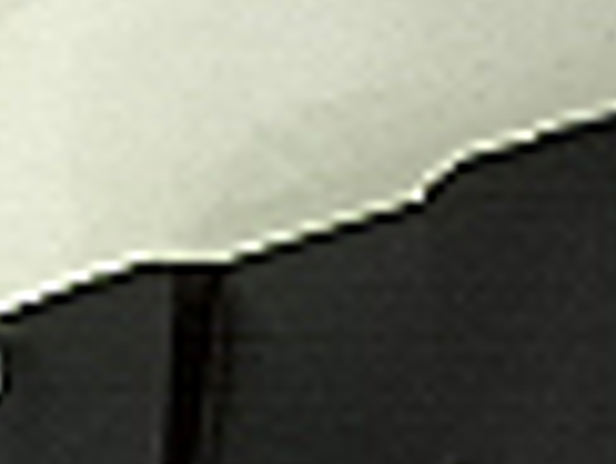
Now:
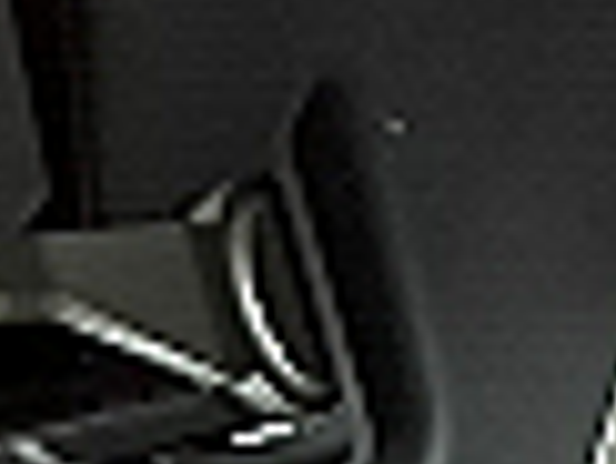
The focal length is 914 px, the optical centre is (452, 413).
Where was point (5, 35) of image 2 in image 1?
[157, 358]
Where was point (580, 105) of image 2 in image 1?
out of view
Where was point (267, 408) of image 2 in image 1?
out of view
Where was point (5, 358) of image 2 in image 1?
out of view
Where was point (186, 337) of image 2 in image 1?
out of view
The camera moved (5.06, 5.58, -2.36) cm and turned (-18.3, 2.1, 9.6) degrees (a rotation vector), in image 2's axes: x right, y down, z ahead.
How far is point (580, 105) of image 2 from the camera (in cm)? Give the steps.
Same point in image 1: out of view, so can't triangulate
Estimated depth ≈ 43.7 cm
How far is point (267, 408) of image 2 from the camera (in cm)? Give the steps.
Same point in image 1: out of view, so can't triangulate
Estimated depth ≈ 45.0 cm
